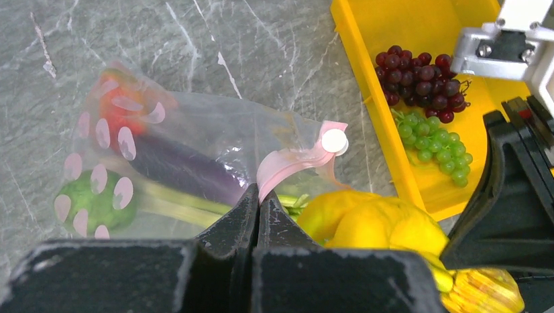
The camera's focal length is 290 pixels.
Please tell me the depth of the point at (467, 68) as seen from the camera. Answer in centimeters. Depth: 16.6 centimeters.
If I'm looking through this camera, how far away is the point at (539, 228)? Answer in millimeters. Approximately 183 millimeters.
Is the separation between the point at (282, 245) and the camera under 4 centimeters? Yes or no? no
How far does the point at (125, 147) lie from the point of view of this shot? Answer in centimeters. Estimated at 35.3 centimeters.
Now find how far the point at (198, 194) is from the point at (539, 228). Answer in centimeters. The distance is about 30.6 centimeters.
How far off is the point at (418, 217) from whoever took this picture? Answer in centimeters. Close to 22.1 centimeters.
